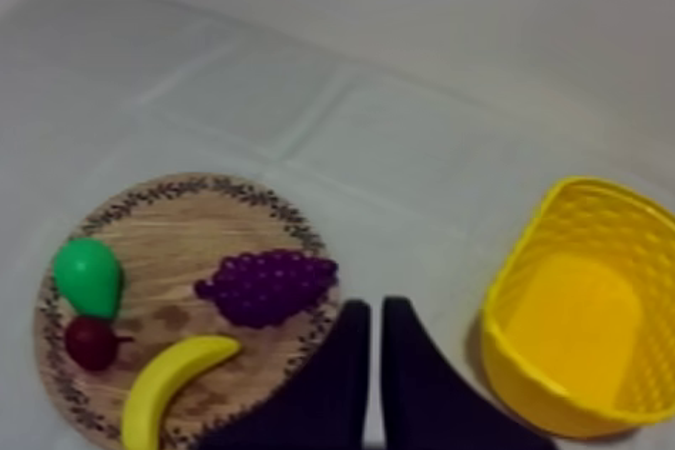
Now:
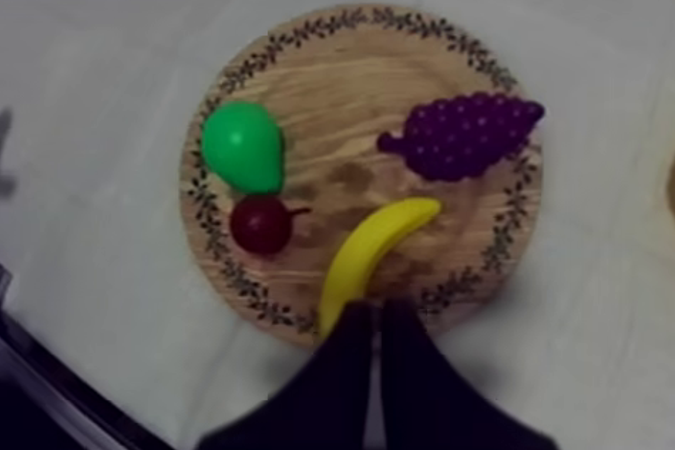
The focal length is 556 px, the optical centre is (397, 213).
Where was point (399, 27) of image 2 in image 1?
[233, 195]
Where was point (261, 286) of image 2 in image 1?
[83, 395]
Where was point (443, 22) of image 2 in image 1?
[270, 193]
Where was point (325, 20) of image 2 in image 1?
[174, 185]
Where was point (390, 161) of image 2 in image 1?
[207, 307]
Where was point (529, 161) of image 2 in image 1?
[324, 315]
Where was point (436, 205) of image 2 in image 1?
[234, 345]
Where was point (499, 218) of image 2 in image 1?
[290, 362]
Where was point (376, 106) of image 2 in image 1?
[203, 260]
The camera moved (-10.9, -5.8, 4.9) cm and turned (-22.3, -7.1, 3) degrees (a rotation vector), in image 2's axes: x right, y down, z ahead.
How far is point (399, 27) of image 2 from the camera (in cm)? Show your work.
Same point in image 1: (233, 195)
Lens distortion: too large to triangulate
Estimated depth ≈ 47.4 cm
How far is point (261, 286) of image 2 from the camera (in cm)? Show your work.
Same point in image 1: (83, 395)
Lens distortion: too large to triangulate
Estimated depth ≈ 42.5 cm
